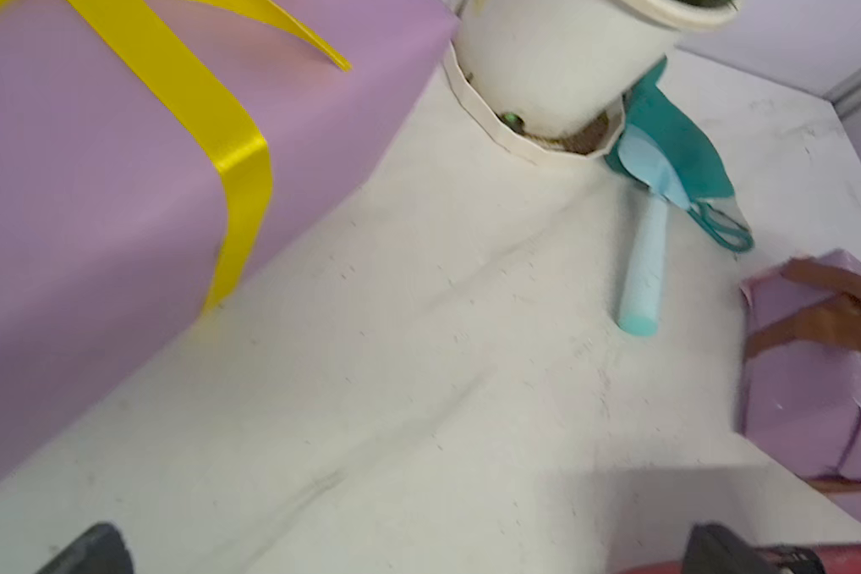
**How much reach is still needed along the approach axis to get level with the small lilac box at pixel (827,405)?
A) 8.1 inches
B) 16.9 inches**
A

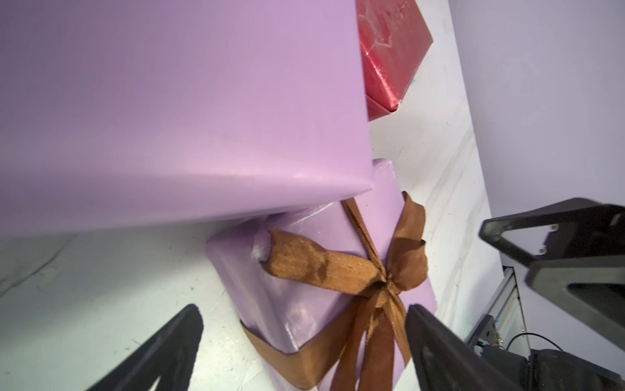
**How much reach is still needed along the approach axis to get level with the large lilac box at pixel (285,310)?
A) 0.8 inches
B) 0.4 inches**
B

